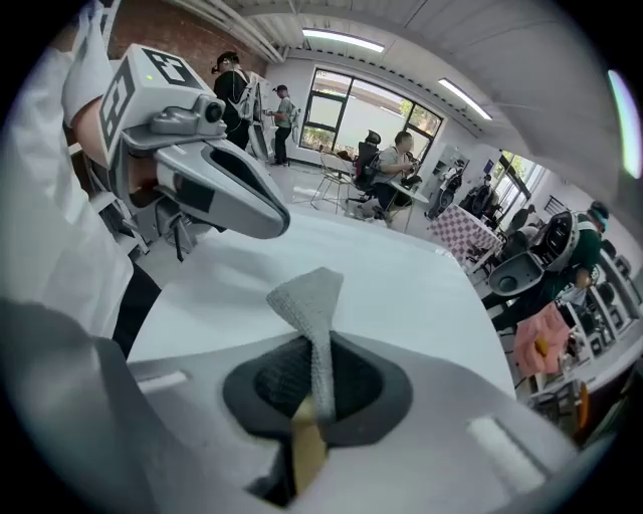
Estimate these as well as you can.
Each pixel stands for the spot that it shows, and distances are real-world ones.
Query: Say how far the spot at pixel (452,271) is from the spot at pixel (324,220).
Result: A string stretched from the spot at pixel (452,271) to the spot at pixel (324,220) would measure 365 mm.
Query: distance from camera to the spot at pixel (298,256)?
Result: In camera coordinates, the spot at pixel (298,256) has a depth of 242 mm.
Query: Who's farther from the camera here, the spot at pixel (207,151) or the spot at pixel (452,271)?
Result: Of the spot at pixel (207,151) and the spot at pixel (452,271), the more remote from the camera is the spot at pixel (452,271).
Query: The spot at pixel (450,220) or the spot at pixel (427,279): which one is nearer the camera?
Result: Of the spot at pixel (450,220) and the spot at pixel (427,279), the shallower in depth is the spot at pixel (427,279).
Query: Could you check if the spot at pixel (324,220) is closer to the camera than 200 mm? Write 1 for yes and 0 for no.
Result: 0
